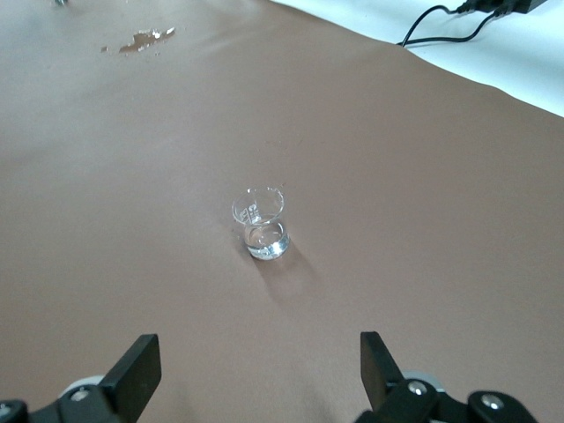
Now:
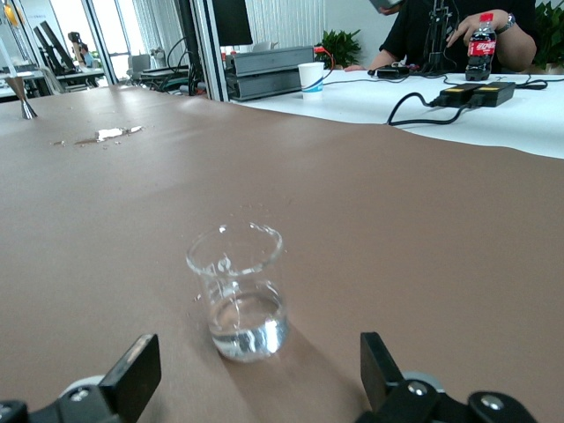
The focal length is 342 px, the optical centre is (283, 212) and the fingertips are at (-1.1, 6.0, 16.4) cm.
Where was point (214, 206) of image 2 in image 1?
[244, 141]
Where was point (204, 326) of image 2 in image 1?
[241, 239]
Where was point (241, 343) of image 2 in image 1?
[262, 252]
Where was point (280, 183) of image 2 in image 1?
[297, 119]
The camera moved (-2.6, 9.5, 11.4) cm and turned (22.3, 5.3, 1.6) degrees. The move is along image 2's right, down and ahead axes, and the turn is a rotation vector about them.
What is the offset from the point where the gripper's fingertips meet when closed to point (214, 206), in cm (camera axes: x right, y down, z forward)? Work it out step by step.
Same point in image 1: (244, 141)
Lens distortion: small
Without the rotation = (244, 141) rotated by (-22.3, -5.3, -1.6) degrees = (211, 277)
Parallax in y = 277 − 206 = 71 px
Pixels from centre = 277 − 212 = 65 px
Depth = (focal length × move down − pixels from centre × move ahead) ÷ parallax = (342 × 9.5 − 65 × 11.4) ÷ 71 = (3249 − 741) ÷ 71 = 2508 ÷ 71 = 35.3 cm
Right of the camera = (x − centre x) × depth ÷ focal length = (214 − 283) × 35.3 ÷ 342 = -7.1 cm
Down from the camera = (y − centre y) × depth ÷ focal length = (206 − 212) × 35.3 ÷ 342 = -0.6 cm
From the fingertips = (right, down, depth) − fingertips = (-7.1, -0.6, 35.3) − (-1.1, 6.0, 16.4) = (-6.0, -6.6, 18.9) cm
Between the fingers? no
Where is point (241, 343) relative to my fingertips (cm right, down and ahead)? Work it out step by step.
Same point in image 1: (262, 252)
Lens distortion: small
Without the rotation = (262, 252) rotated by (-22.3, -5.3, -1.6) degrees = (228, 404)
Parallax in y = 404 − 343 = 61 px
Pixels from centre = 404 − 212 = 192 px
Depth = (focal length × move down − pixels from centre × move ahead) ÷ parallax = (342 × 9.5 − 192 × 11.4) ÷ 61 = (3249 − 2188.8) ÷ 61 = 1060.2 ÷ 61 = 17.4 cm
Right of the camera = (x − centre x) × depth ÷ focal length = (241 − 283) × 17.4 ÷ 342 = -2.1 cm
Down from the camera = (y − centre y) × depth ÷ focal length = (343 − 212) × 17.4 ÷ 342 = 6.7 cm
From the fingertips = (right, down, depth) − fingertips = (-2.1, 6.7, 17.4) − (-1.1, 6.0, 16.4) = (-1.0, 0.7, 1.0) cm
Between the fingers? maybe
